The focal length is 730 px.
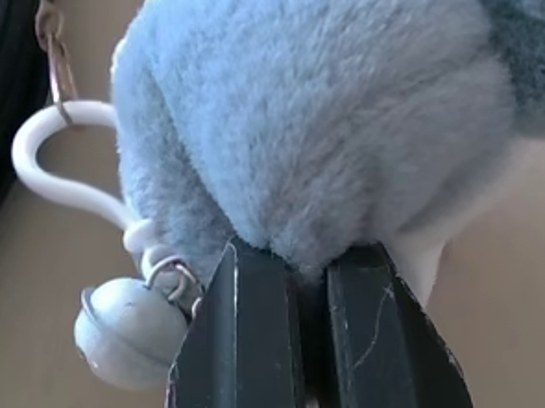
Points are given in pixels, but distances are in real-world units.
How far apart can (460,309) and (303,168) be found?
73 mm

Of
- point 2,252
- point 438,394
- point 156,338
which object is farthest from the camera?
point 2,252

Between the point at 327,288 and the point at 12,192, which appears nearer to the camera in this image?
the point at 327,288

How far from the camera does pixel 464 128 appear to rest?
0.330 feet

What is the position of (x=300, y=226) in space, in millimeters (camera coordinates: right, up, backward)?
(4, -3, -99)

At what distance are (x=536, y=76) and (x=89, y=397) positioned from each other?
11.1 cm

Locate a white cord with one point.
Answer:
[58,137]

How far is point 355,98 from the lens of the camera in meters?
0.098

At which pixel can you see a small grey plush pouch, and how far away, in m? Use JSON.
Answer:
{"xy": [305, 71], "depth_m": 0.098}

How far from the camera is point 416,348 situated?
90mm

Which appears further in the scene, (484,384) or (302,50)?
(484,384)

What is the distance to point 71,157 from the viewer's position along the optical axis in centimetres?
16.8

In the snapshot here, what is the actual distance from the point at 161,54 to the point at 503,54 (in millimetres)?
48

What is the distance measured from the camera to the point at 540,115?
0.330 feet

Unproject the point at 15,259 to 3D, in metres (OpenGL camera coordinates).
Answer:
(-0.059, -0.013, -0.164)

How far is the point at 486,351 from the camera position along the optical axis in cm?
15.3

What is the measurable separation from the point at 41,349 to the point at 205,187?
74 millimetres

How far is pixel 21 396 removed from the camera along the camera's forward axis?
0.157 m

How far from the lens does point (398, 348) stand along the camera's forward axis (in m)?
0.089
